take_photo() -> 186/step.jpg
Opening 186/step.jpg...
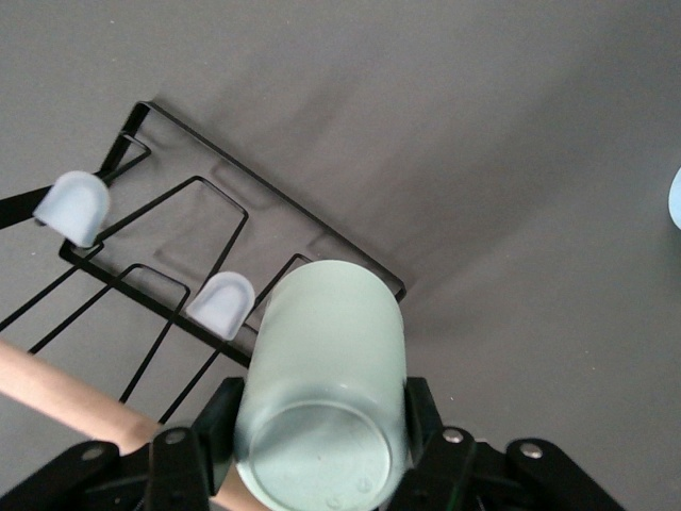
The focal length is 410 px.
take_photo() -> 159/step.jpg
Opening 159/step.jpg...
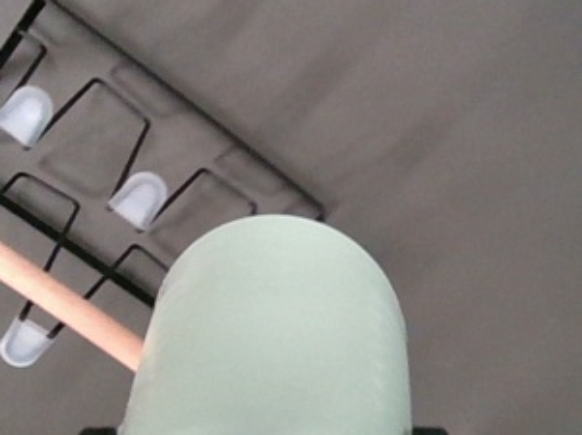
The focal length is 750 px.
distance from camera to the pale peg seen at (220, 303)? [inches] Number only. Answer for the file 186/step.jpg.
5.9

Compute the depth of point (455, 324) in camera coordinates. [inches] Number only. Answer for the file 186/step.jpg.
13.2

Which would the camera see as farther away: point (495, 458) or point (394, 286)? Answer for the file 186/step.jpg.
point (394, 286)

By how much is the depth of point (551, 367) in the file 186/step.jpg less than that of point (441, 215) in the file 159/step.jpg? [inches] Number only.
6.2

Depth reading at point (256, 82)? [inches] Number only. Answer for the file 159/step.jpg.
18.7

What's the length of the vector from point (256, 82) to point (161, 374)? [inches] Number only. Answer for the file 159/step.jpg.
13.9

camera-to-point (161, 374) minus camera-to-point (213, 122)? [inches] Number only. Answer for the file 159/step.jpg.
-13.4

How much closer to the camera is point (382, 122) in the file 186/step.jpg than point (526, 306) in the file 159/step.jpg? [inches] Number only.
10.1

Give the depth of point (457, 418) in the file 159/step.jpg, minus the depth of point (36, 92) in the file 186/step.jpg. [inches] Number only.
12.0

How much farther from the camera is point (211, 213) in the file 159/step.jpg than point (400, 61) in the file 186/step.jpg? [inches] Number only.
9.3

